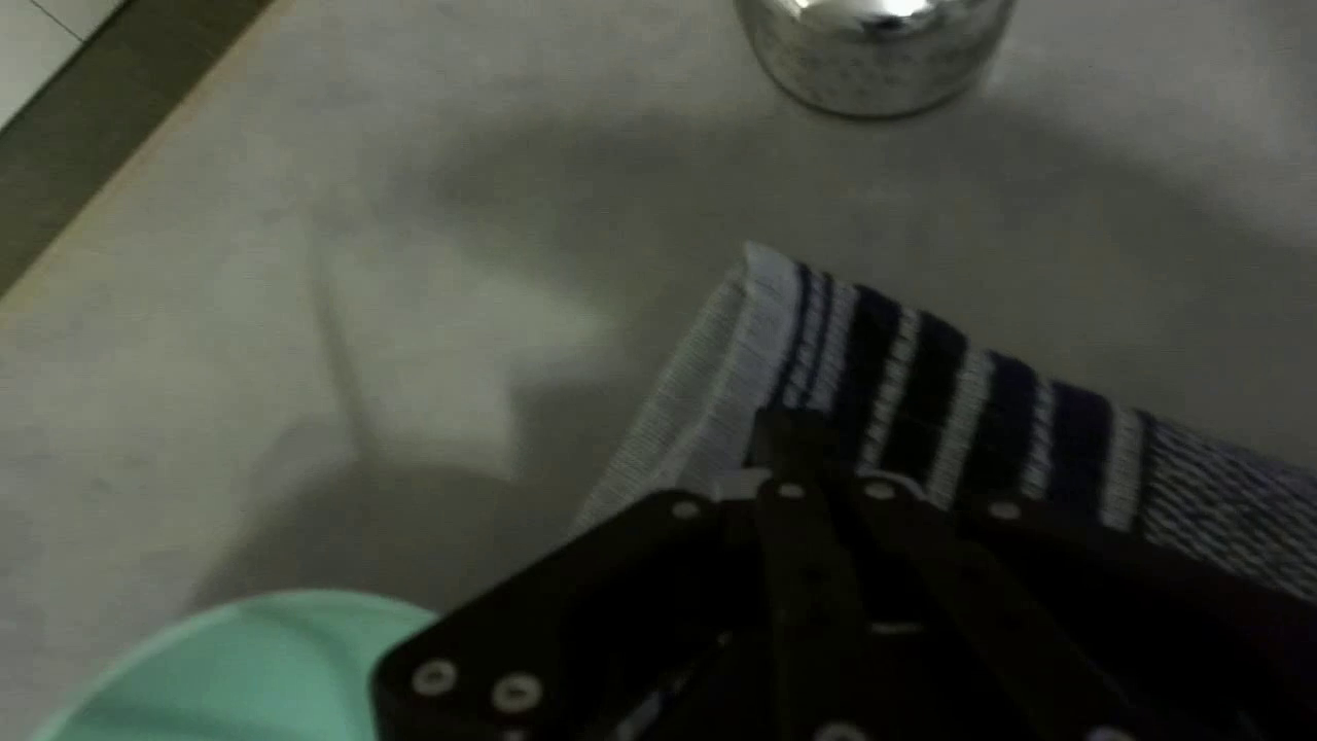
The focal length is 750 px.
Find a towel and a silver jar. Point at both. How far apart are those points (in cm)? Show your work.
Towel: pixel (1030, 436), depth ≈ 19.1 cm
Silver jar: pixel (885, 62), depth ≈ 22.0 cm
Offset across the image ≈ 11.1 cm
Depth offset = 22.0 − 19.1 = 2.9 cm
Total distance = √(offset across the image² + depth offset²) = √(11.1² + 2.9²) = 11.5 cm
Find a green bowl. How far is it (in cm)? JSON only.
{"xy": [268, 670], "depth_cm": 18.6}
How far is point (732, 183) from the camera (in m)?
0.25
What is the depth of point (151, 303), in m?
0.28
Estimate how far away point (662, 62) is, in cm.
27.1
